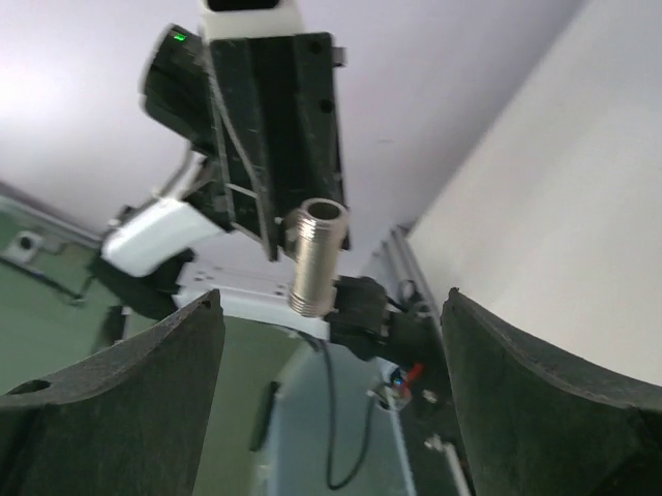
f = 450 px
Question: How far left or right of the fingertips is the metal fitting @ (x=321, y=222)?
Answer: Just about 0.6 cm left.

Question: would 7 cm of forward travel leave the gripper short of the metal fitting @ (x=321, y=222)
Return a boolean.
Answer: false

